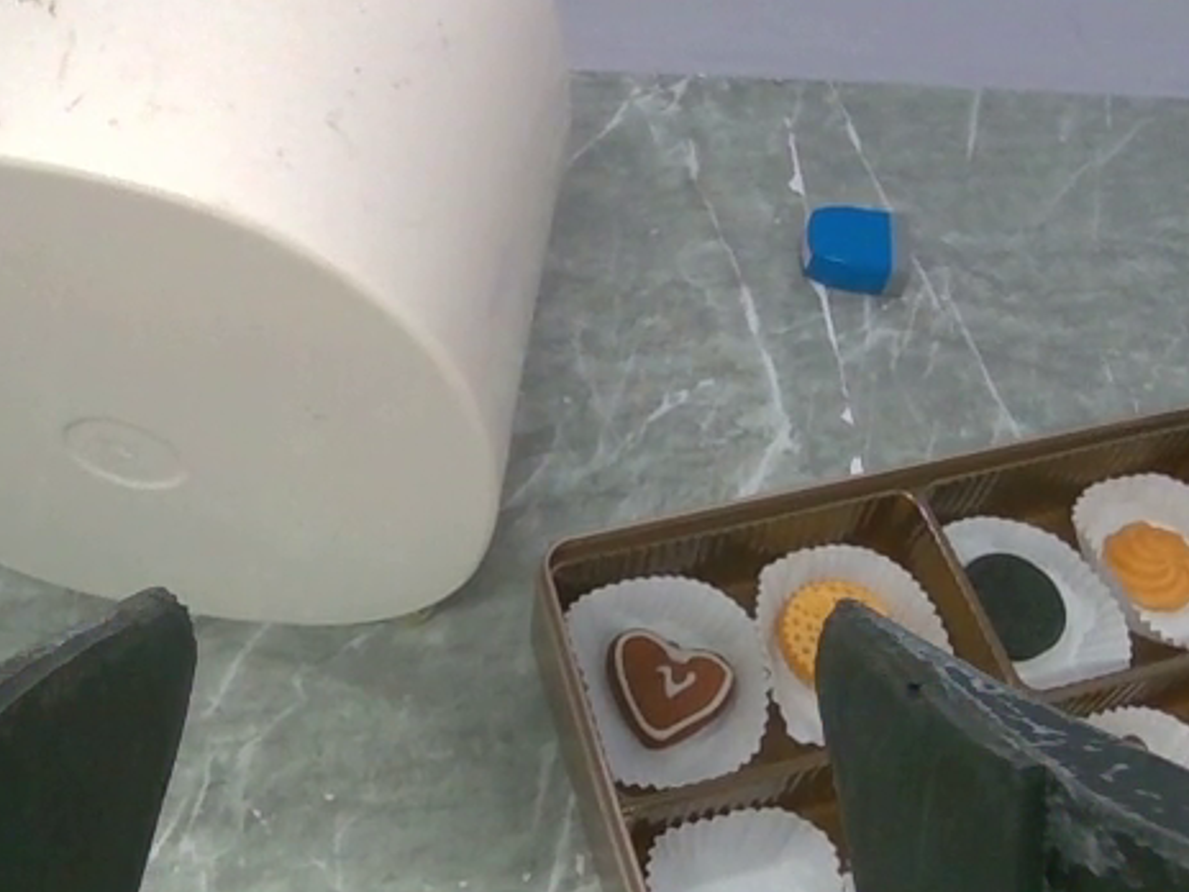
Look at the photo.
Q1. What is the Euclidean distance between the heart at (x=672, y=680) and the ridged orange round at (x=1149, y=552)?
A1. 22.2 cm

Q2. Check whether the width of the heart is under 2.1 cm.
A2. no

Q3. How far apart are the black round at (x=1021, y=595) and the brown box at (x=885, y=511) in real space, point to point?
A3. 7.1 cm

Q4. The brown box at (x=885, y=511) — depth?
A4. 45.0 cm

